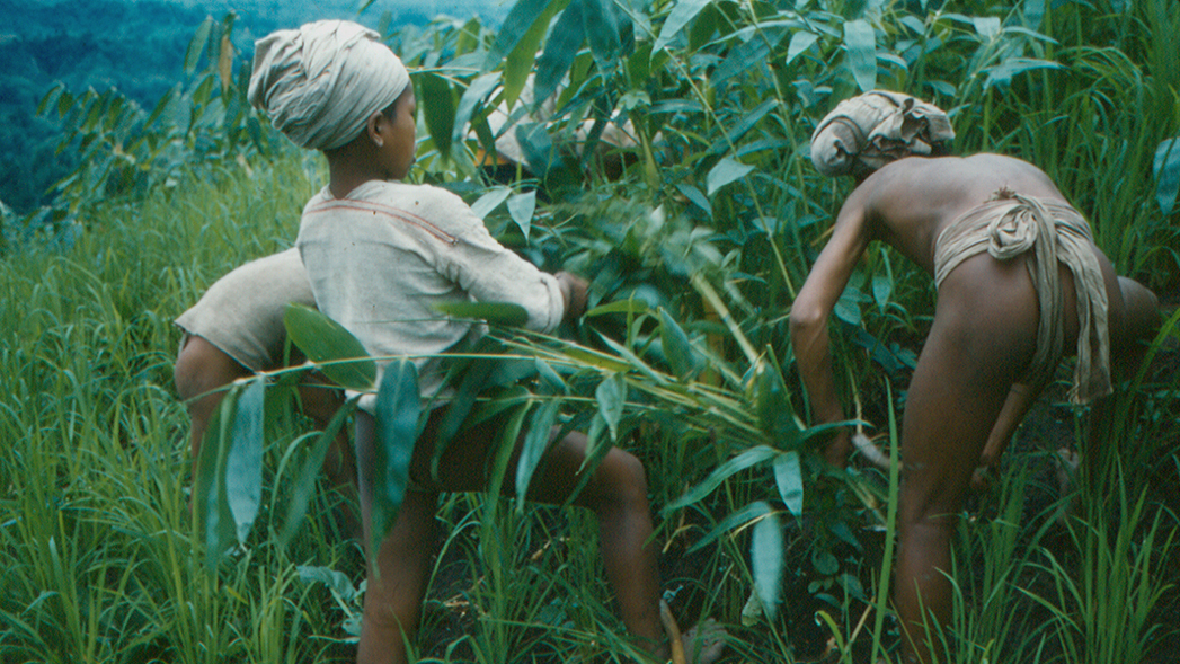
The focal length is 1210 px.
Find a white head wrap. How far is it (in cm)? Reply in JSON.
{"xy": [325, 81], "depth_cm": 195.8}
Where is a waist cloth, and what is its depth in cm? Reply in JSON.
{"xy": [1046, 250], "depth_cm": 196.8}
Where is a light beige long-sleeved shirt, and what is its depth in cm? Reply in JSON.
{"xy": [415, 273], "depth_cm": 201.4}
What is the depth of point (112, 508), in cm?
257.5
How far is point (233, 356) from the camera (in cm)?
261.5
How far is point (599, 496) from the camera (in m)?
2.17
